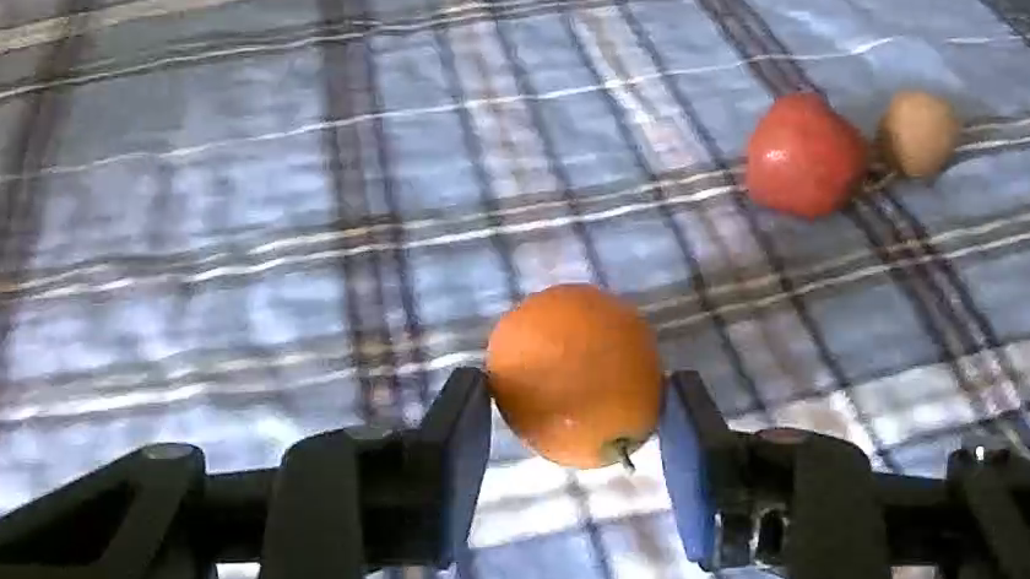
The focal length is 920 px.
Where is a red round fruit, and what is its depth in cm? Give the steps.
Position in the image: (807, 158)
Opposite edges: (757, 126), (850, 196)
Size in pixels = sqrt((850 - 757)^2 + (196 - 126)^2) = 116 px
Physical size ≈ 2.9 cm
Depth = focal length * physical size / size in pixels = 920 * 2.9 / 116 = 23.0 cm
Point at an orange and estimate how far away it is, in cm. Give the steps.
Position in the image: (575, 363)
Opposite edges: (535, 293), (618, 458)
Size in pixels = sqrt((618 - 535)^2 + (458 - 293)^2) = 185 px
Physical size ≈ 3.0 cm
Depth = focal length * physical size / size in pixels = 920 * 3.0 / 185 = 14.9 cm
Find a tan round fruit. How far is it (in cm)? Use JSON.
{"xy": [916, 131], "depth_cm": 23.0}
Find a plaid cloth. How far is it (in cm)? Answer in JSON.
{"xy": [207, 136], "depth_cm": 25.6}
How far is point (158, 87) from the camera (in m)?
0.276
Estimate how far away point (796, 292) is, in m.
0.209
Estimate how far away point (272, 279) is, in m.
0.214
